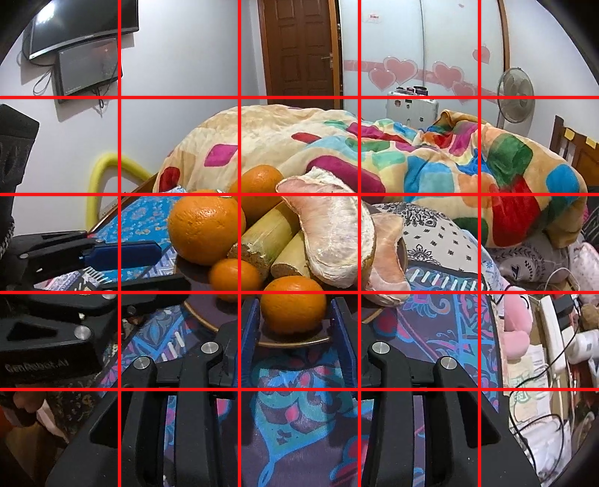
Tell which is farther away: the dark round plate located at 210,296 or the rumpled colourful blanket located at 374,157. the rumpled colourful blanket
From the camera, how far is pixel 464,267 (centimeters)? 17.0 centimeters
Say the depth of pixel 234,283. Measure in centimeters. 14.0 centimeters
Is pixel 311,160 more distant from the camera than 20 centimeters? yes
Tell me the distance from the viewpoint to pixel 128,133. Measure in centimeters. 98.5 centimeters
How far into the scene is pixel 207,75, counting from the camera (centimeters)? 145.6 centimeters
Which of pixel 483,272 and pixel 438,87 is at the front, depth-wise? pixel 483,272
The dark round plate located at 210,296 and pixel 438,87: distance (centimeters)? 209.9 centimeters
